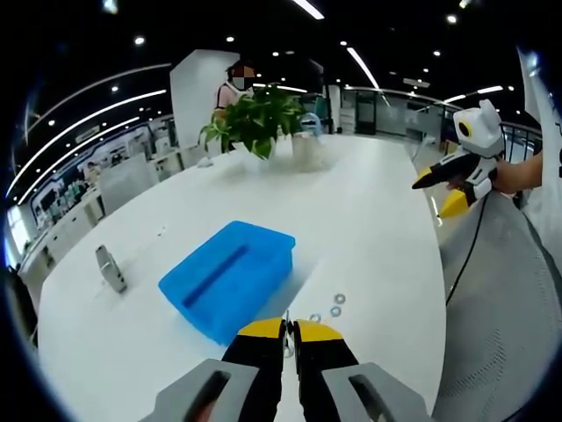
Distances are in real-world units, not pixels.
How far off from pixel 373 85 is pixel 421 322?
6360 mm

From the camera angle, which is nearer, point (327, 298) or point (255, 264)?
point (327, 298)

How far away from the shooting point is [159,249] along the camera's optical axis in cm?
33.9

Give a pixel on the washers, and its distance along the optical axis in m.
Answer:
[335,310], 0.214 m

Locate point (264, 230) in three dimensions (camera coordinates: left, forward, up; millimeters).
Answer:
(39, 275, -3)

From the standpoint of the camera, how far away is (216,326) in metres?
0.154

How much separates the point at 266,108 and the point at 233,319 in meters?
0.586

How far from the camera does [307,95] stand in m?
4.176

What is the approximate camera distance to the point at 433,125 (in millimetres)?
3804

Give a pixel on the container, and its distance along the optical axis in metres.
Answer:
(229, 271), 0.281 metres

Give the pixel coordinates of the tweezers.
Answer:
[286,327]

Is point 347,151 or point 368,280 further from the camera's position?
point 347,151

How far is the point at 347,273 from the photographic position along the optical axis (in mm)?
262

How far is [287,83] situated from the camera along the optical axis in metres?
4.059

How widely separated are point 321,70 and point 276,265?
2110 millimetres

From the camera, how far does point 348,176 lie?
0.586m

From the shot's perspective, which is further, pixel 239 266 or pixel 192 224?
pixel 192 224

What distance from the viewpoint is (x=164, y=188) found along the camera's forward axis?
2.285 ft

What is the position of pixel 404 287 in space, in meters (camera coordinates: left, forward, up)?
(-0.166, 0.226, -0.085)

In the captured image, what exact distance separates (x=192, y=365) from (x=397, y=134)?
6422mm
